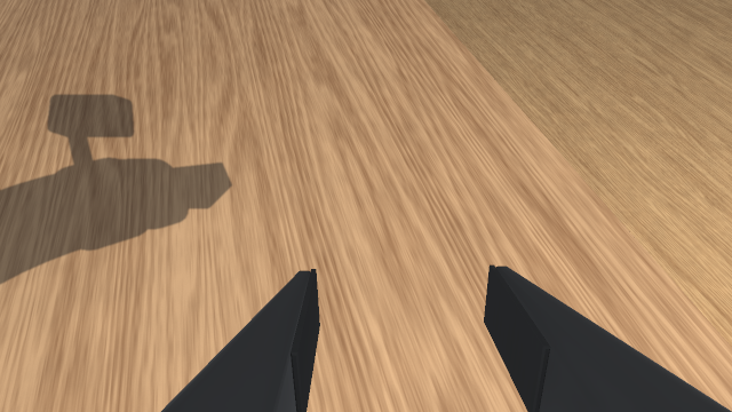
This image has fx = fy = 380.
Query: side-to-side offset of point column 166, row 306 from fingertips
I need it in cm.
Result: That's 16.0 cm left.
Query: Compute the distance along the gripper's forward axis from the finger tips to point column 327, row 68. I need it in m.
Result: It's 0.417 m.
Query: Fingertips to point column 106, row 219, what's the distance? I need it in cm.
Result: Looks like 34.4 cm.
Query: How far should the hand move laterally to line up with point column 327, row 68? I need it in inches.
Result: Just about 2.0 in left.
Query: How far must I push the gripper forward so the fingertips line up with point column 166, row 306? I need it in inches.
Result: Roughly 6.4 in.
